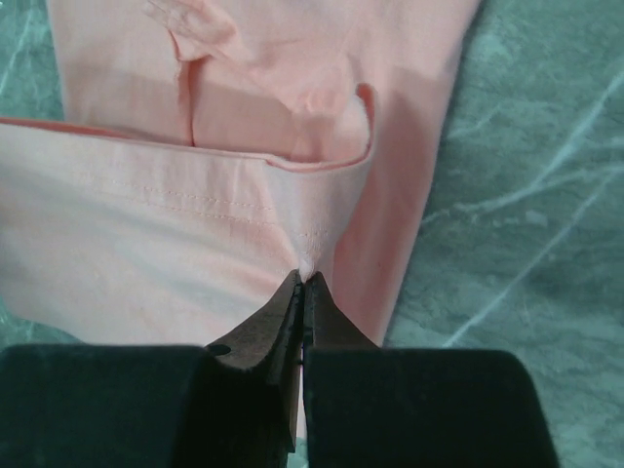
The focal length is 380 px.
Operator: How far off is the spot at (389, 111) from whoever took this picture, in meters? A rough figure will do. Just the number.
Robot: 0.17
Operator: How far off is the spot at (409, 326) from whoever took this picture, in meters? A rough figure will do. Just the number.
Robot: 0.20
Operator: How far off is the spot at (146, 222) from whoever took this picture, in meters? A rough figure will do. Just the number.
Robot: 0.21
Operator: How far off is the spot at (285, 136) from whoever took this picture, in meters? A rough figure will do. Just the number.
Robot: 0.20
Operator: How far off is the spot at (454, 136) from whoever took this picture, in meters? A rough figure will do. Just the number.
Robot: 0.17
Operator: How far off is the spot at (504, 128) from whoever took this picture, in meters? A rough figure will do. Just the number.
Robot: 0.16
